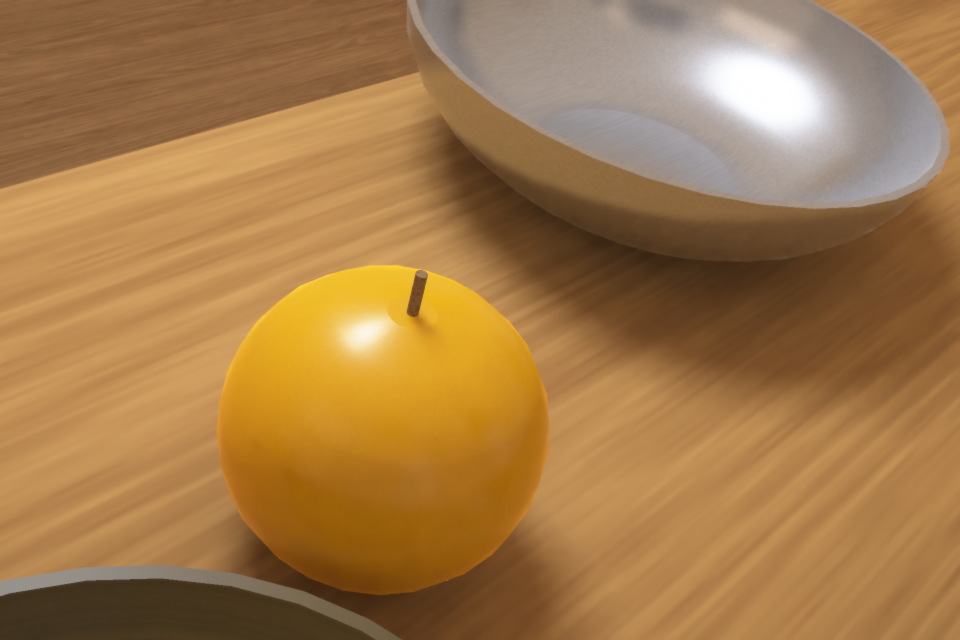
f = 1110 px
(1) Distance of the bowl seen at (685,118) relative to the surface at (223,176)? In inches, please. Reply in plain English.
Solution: Roughly 8 inches.
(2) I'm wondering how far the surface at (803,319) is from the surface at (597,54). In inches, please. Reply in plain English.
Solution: Just about 6 inches.
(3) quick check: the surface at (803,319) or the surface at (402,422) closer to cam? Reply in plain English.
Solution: The surface at (402,422), I think.
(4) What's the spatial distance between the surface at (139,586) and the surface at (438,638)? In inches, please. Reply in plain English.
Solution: Looks like 3 inches.
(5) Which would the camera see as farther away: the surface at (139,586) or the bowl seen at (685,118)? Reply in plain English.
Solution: the bowl seen at (685,118)
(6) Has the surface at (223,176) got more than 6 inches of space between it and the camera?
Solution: Yes
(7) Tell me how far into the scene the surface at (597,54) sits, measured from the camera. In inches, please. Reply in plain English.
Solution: About 18 inches.
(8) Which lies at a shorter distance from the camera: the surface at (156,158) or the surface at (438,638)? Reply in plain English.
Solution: It's the surface at (438,638).
